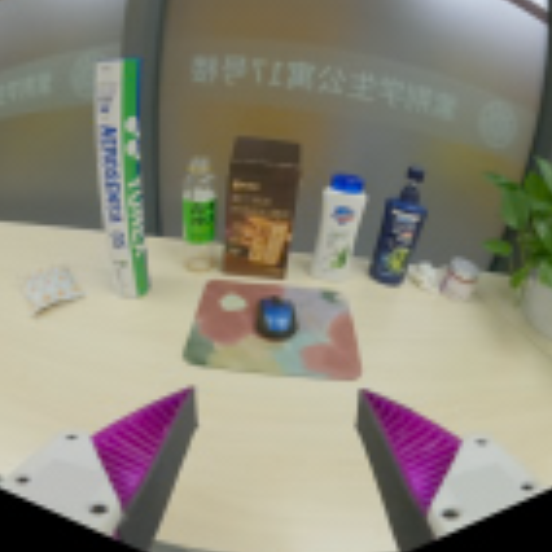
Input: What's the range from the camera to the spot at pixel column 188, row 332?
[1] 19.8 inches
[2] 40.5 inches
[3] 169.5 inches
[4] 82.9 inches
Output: 1
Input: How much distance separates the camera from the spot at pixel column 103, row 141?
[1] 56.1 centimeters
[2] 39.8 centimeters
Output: 2
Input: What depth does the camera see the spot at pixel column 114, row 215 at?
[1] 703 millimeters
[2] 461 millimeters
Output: 2
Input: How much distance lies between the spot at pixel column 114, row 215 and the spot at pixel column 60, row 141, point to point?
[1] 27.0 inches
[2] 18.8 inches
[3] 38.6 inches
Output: 2
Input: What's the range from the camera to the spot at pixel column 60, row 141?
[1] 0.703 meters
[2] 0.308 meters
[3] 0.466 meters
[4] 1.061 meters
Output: 1
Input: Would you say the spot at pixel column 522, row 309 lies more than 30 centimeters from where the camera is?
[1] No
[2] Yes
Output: 2
